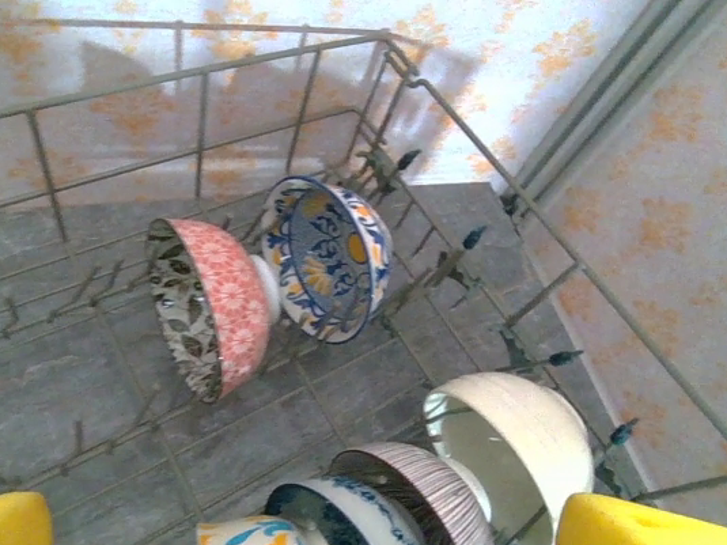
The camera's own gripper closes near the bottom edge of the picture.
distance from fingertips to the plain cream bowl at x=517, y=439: 22.5 centimetres
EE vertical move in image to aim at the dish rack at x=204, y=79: up
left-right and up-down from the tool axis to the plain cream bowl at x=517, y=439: 11.4 centimetres right; 11.0 centimetres down
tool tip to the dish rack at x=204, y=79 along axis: 35.7 centimetres
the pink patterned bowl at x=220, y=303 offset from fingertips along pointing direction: 18.5 centimetres
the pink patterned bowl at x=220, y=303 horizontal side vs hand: left
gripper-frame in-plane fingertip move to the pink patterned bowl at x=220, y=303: 4.4 centimetres left; 4.2 centimetres down
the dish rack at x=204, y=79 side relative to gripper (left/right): left
